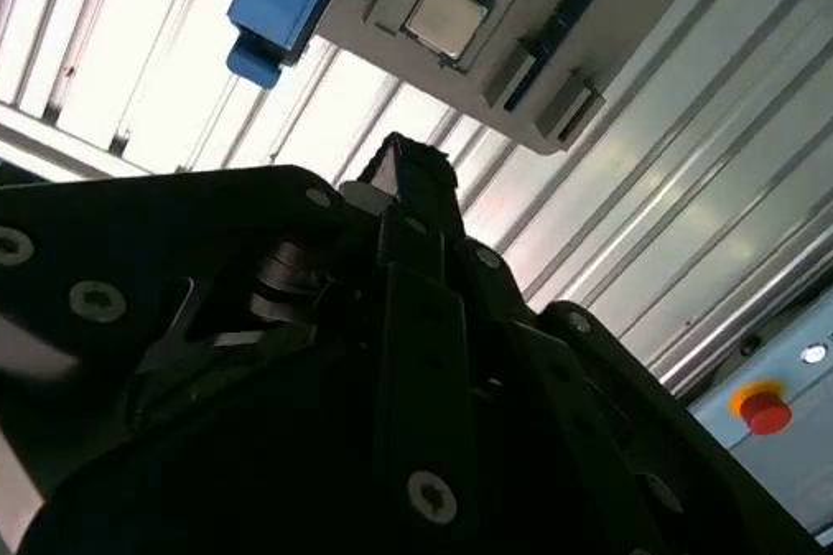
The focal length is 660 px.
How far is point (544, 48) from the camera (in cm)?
33.2
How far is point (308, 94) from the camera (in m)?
0.369
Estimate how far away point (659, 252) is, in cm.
43.1
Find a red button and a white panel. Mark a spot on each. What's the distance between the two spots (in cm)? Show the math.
Red button: at (763, 405), depth ≈ 43.0 cm
White panel: at (812, 354), depth ≈ 42.5 cm
Difference across the image ≈ 4.6 cm
Depth difference = 43.0 - 42.5 = 0.5 cm
Distance = √(difference across the image² + depth difference²) = √(4.6² + 0.5²) = 4.6 cm
